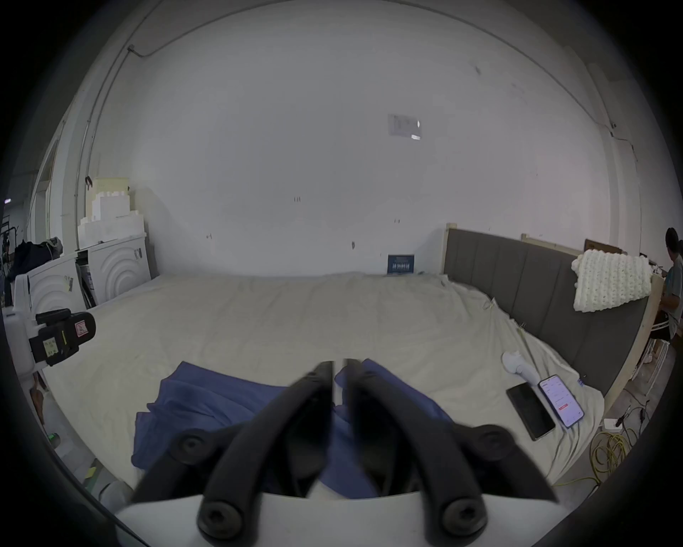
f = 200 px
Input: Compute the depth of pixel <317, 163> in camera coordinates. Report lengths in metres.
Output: I'd estimate 1.089 metres.
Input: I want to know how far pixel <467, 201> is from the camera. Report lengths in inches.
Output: 45.2 inches from the camera.
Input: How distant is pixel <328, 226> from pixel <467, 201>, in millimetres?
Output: Close to 959 millimetres.
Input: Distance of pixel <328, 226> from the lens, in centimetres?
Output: It's roughly 119.4 centimetres from the lens.
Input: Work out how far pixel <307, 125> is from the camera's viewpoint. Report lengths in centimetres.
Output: Somewhere near 101.5 centimetres.
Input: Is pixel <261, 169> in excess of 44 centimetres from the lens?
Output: yes
